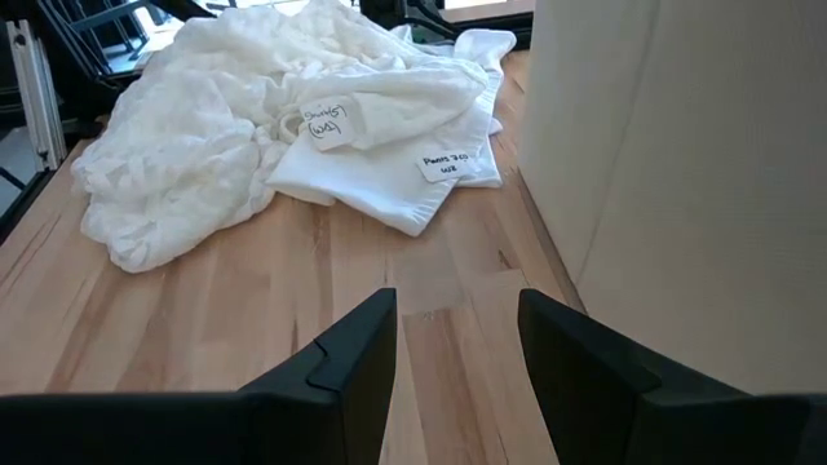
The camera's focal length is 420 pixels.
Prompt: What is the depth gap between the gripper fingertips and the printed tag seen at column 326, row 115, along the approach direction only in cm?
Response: about 26.8 centimeters

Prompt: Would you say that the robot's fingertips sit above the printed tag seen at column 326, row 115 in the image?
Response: no

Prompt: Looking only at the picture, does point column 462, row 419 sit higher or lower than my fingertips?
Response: lower

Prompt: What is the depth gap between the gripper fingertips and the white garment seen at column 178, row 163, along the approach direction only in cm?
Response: about 21.1 centimeters

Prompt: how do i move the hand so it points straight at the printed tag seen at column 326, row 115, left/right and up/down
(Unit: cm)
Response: left by 8.9 centimeters, up by 2.6 centimeters

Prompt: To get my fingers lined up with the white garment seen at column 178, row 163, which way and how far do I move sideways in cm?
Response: left by 18.8 centimeters

